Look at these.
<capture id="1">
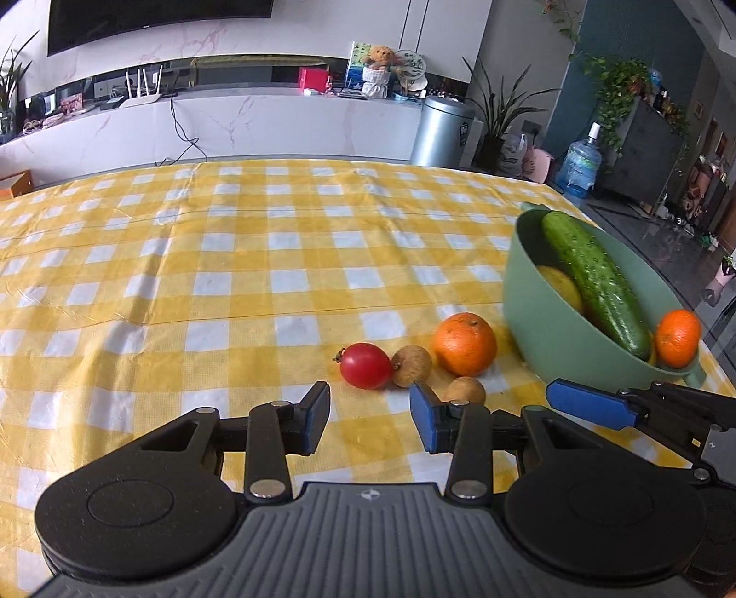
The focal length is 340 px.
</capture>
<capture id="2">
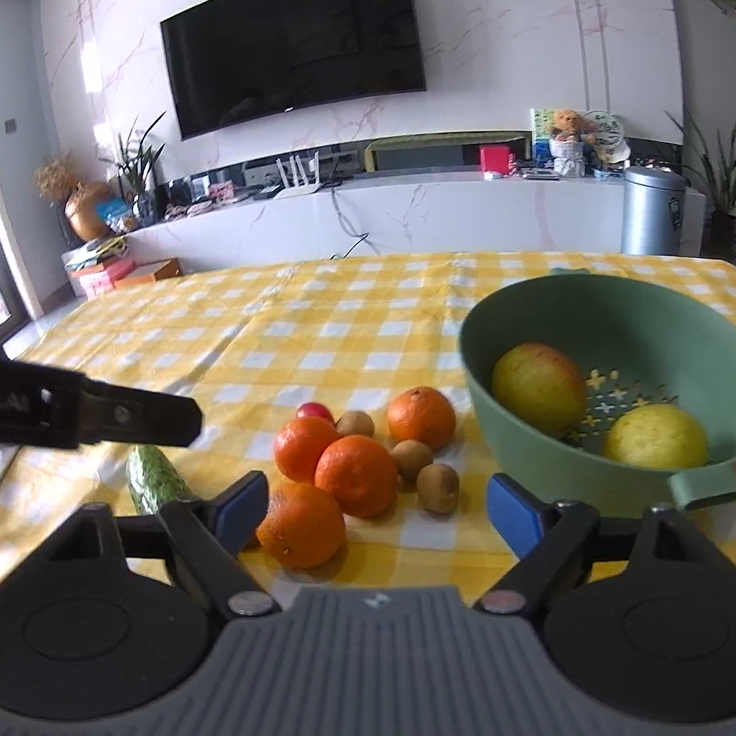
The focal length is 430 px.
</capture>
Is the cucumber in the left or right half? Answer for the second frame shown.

Left

